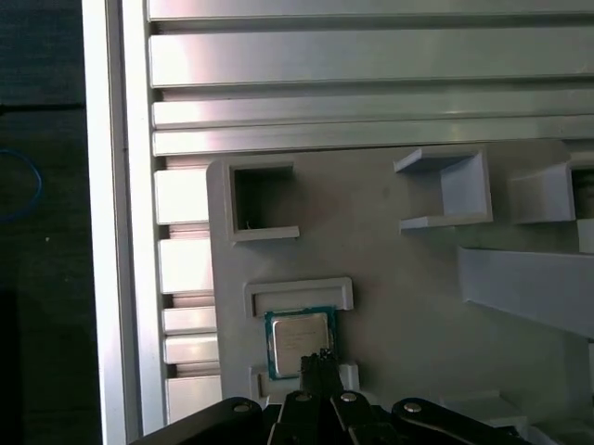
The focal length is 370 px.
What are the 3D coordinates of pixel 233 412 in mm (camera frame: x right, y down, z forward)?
(-18, 51, 100)

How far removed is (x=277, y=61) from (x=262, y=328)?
0.504 ft

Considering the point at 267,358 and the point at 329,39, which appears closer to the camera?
the point at 267,358

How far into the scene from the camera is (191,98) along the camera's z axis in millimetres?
214

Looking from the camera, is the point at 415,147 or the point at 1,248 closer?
the point at 415,147

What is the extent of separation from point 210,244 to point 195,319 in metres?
0.044

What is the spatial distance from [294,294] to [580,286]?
123mm

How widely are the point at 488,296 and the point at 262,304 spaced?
11.7 cm

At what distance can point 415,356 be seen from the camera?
209 mm

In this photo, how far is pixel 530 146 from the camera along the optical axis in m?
0.217

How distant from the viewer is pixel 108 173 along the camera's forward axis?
20.8 centimetres

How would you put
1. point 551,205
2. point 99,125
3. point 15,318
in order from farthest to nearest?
point 15,318 → point 99,125 → point 551,205

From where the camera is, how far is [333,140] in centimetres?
21.5

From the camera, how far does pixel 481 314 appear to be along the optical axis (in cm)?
21.2

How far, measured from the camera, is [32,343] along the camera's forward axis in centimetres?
100.0

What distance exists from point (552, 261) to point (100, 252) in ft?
0.724

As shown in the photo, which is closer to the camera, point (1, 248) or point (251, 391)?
point (251, 391)

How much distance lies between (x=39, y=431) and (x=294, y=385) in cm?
116.4

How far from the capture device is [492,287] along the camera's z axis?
0.605 ft

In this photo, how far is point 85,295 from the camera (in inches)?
39.88

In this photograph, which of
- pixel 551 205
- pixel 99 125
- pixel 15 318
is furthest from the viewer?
pixel 15 318

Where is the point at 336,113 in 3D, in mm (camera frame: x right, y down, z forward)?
(23, -67, 217)

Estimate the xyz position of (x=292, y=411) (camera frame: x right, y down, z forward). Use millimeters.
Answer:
(-1, 52, 102)
